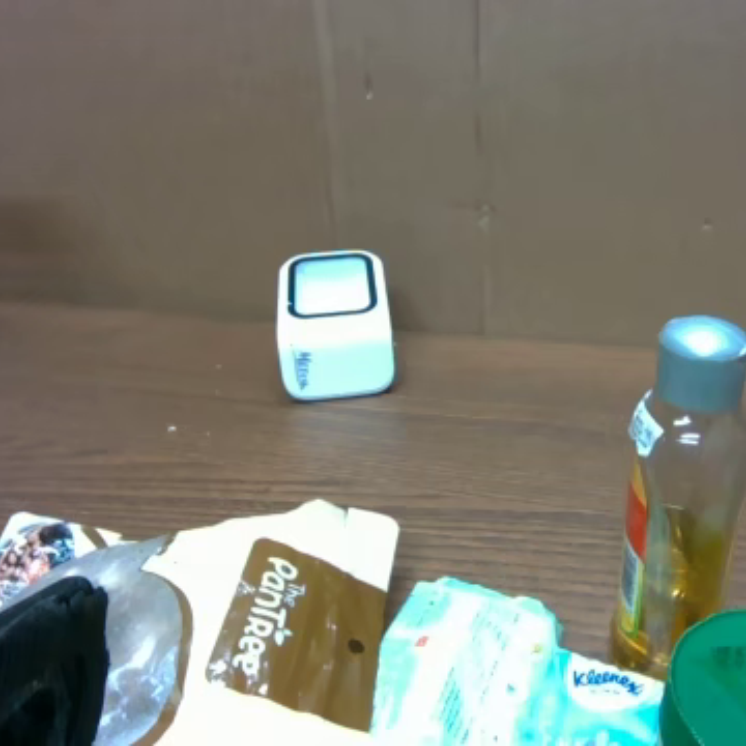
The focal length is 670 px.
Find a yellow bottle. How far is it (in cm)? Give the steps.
Pixel: (691, 434)
Edges: (628, 492), (740, 502)
Apparent size = sqrt((740 - 628)**2 + (502 - 492)**2) = 112 px
Real size ~ 4.1 cm
Depth = focal length * real size / apparent size = 670 * 4.1 / 112 = 24.5 cm
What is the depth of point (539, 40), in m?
0.53
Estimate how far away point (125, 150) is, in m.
0.68
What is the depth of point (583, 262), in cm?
60.0
